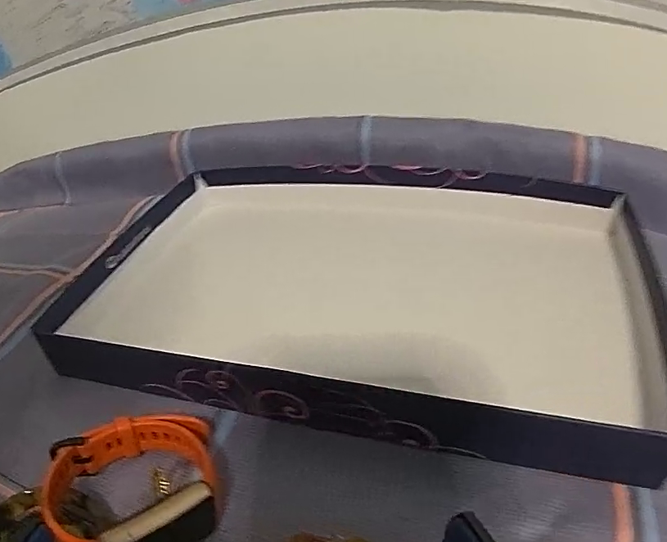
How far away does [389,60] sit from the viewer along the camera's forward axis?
0.365 metres

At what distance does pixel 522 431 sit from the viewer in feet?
0.512

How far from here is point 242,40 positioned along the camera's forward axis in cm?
38.9

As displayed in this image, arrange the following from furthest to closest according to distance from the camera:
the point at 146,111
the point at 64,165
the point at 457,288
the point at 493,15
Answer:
the point at 64,165, the point at 146,111, the point at 493,15, the point at 457,288

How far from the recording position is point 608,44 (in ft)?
0.984

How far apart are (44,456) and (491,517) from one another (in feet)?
0.634

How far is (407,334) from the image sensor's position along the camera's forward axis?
233 mm

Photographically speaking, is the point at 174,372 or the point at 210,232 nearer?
the point at 174,372

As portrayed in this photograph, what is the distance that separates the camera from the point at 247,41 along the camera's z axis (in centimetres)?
38.9

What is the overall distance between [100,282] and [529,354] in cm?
23.6

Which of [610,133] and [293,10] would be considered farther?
[293,10]

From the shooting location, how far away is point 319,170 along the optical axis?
13.35 inches

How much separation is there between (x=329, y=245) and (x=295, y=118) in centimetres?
16.2

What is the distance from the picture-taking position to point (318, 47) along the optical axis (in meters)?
0.376

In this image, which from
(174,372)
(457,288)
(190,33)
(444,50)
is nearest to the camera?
(174,372)

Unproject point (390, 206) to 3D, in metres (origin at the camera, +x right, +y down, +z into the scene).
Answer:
(0.038, -0.043, 0.328)

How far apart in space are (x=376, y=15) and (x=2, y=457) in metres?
0.378

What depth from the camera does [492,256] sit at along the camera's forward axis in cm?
27.8

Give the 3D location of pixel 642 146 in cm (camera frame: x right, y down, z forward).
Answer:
(23.5, -10.7, 32.3)

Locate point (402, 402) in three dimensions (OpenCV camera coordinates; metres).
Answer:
(0.024, 0.044, 0.167)

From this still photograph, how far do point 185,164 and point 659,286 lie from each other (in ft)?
1.258

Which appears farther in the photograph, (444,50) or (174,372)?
(444,50)

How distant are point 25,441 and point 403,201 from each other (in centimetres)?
26.2
